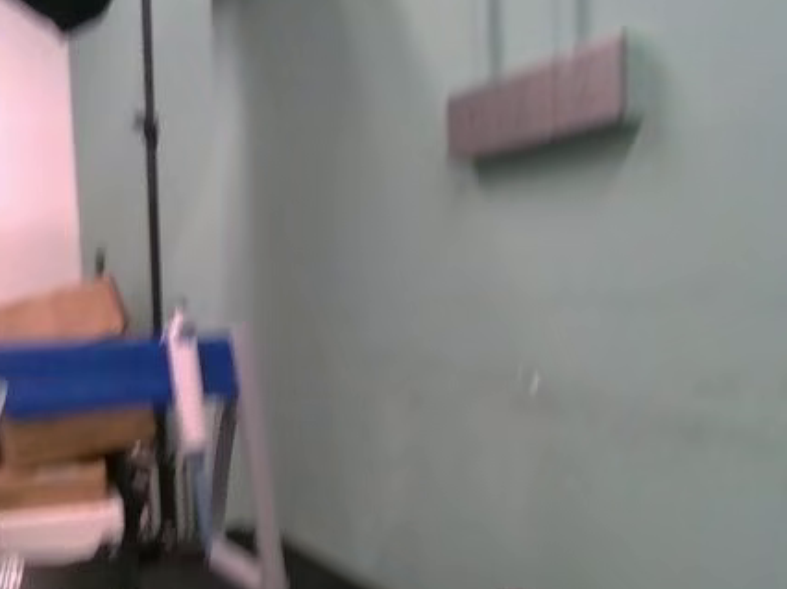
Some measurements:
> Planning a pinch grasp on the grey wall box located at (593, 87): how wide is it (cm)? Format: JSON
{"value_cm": 9.4}
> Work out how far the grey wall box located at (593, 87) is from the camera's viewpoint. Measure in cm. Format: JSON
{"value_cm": 76.5}
